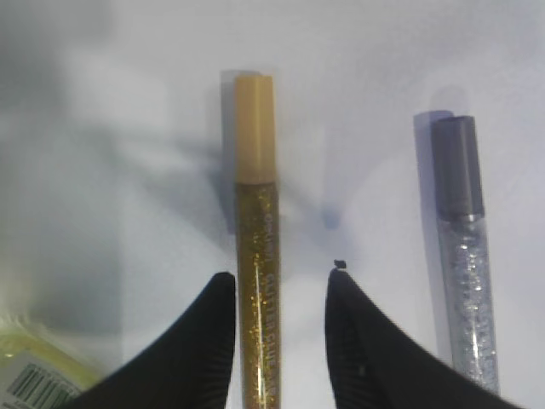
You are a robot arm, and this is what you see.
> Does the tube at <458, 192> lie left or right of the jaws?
Right, no doubt.
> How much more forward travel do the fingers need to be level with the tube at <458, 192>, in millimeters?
24 mm along the approach axis.
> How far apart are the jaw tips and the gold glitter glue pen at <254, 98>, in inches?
2.4 in from the fingertips.
